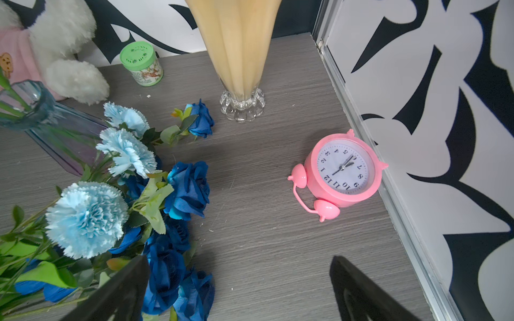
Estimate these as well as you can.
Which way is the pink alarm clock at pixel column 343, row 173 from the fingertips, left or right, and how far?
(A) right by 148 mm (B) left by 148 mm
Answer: A
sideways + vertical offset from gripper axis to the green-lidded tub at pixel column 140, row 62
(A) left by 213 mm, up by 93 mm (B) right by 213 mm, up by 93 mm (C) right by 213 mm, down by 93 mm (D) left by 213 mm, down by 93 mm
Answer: A
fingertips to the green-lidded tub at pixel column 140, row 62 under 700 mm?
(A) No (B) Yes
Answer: B
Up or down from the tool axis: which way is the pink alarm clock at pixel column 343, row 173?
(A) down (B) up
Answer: A
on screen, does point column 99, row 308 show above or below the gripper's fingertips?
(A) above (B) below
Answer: B
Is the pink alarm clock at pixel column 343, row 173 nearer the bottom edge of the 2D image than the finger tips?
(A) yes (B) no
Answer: B
